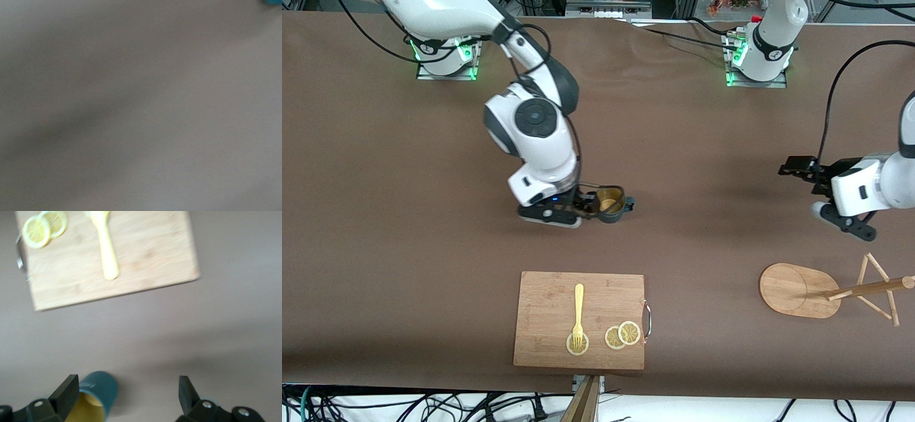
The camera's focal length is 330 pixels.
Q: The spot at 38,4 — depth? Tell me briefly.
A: The spot at 38,4 sits about 0.384 meters away.
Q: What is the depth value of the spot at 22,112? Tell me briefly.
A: Estimated at 0.423 meters.
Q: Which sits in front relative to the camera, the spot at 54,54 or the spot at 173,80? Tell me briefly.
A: That would be the spot at 54,54.
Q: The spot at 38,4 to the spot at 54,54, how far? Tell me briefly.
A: They're about 0.062 meters apart.
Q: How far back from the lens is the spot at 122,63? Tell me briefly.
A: I'd estimate 0.448 meters.
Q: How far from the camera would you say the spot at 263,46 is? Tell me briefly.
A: About 0.523 meters.
